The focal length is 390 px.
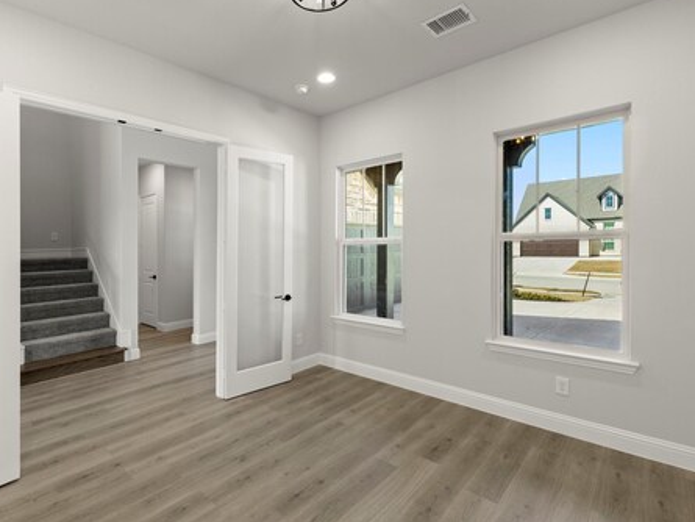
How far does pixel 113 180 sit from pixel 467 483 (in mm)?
5108

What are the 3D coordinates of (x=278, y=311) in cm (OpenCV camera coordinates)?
(-75, 54, 407)

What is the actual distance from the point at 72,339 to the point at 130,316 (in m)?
0.67

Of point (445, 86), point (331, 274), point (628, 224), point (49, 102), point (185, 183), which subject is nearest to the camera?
point (49, 102)

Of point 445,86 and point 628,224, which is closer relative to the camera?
point 628,224

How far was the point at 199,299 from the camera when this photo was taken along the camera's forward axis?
5567 mm

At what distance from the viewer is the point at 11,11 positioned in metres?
2.23

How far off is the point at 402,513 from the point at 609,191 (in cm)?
255

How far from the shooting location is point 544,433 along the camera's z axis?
3.09 meters

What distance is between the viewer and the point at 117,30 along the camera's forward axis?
8.53 ft

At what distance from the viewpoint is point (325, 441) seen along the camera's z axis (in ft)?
9.21

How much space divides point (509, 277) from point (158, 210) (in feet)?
18.6

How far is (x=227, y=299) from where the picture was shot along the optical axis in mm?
3472

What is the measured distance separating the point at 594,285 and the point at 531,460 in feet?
4.37

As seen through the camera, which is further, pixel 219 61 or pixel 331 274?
pixel 331 274

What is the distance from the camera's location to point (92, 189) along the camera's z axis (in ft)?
17.9

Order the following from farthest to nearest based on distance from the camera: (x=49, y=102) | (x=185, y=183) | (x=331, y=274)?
(x=185, y=183)
(x=331, y=274)
(x=49, y=102)

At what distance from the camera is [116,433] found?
2725 millimetres

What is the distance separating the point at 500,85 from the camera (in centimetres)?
334

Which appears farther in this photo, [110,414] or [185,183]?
[185,183]

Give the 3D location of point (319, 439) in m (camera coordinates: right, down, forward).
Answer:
(-0.22, 1.29, 2.82)

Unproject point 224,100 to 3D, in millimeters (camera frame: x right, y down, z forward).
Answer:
(-1166, -1486, 3525)

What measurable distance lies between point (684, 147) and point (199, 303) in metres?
5.29
